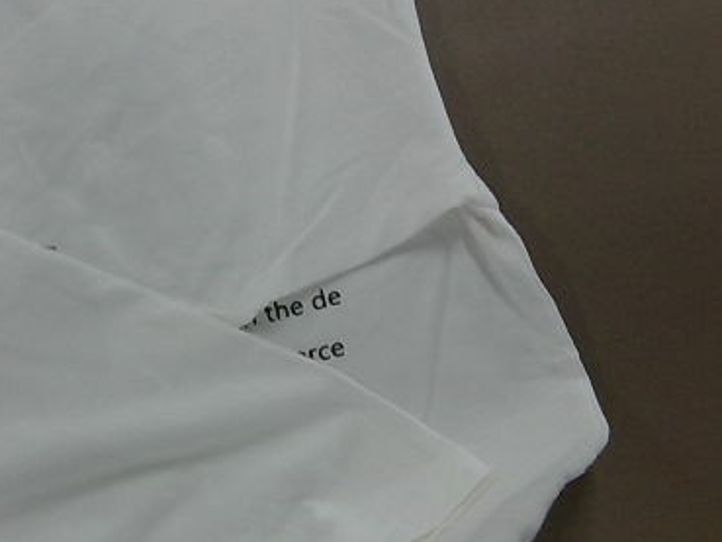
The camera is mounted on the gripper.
- the surface at (470, 194) range from camera: 41.6 centimeters
- measured distance the surface at (128, 128) to the surface at (229, 445): 15.9 centimeters
- the surface at (128, 128) distance from lens: 43.3 centimeters
- the surface at (194, 413) camera range: 40.7 centimeters
- straight-line distance the surface at (470, 194) to the surface at (147, 288): 15.5 centimeters
